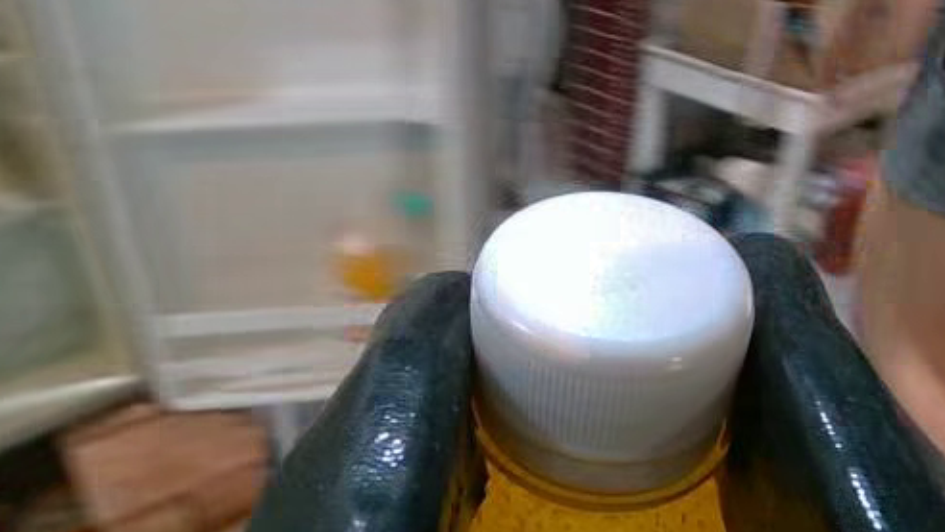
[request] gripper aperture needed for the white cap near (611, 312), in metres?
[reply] Close to 0.026m.
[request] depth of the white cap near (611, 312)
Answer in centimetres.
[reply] Looks like 7.2cm.
